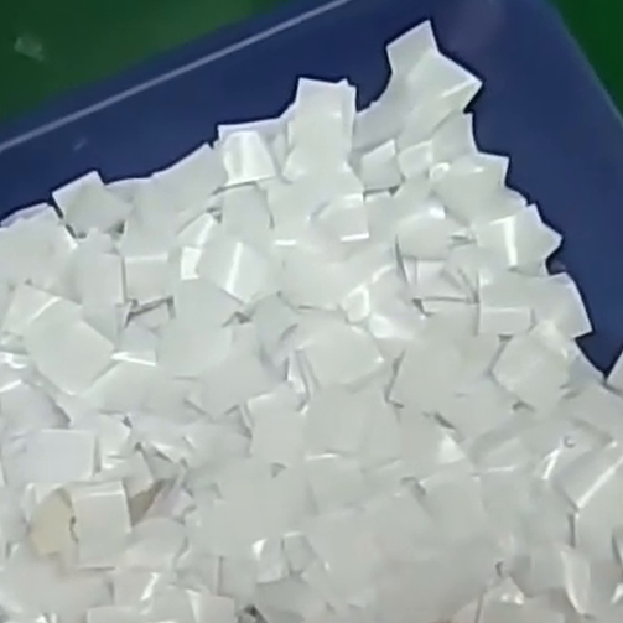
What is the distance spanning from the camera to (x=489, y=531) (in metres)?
0.258

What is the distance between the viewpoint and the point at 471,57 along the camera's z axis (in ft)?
1.000

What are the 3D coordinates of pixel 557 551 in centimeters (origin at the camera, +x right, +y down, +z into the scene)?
(6.6, 6.4, 25.5)

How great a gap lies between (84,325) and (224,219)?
53mm

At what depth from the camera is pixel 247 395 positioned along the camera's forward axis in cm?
26.8

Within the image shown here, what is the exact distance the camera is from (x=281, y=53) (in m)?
0.298

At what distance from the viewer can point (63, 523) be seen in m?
0.256

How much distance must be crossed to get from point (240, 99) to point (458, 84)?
2.64 inches

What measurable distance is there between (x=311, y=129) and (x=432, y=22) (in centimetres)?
4.9

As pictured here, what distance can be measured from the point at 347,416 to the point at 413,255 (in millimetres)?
54

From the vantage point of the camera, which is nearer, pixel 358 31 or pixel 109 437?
pixel 109 437

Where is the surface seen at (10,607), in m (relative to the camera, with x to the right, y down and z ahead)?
(-0.082, 0.080, 0.250)

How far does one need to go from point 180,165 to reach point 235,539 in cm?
11.6

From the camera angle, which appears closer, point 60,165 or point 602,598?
point 602,598

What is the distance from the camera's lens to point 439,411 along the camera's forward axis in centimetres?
27.1

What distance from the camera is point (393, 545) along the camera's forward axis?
0.835 ft

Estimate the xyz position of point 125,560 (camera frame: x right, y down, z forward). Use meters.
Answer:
(-0.051, 0.068, 0.255)

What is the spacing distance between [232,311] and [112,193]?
52 mm

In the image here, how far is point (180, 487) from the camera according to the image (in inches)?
10.36

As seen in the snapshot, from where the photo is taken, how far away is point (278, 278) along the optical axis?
0.939 ft

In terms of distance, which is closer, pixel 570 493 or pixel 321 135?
pixel 570 493
